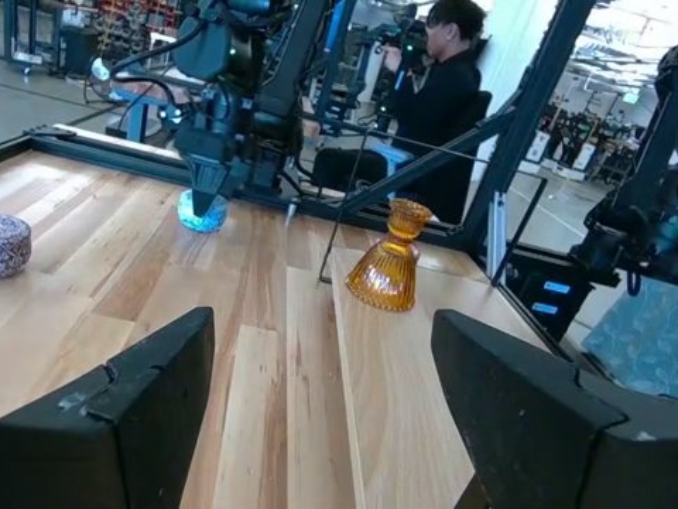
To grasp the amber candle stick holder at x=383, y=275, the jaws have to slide right.
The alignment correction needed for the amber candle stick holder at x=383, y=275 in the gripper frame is 89 mm to the right and 118 mm down.
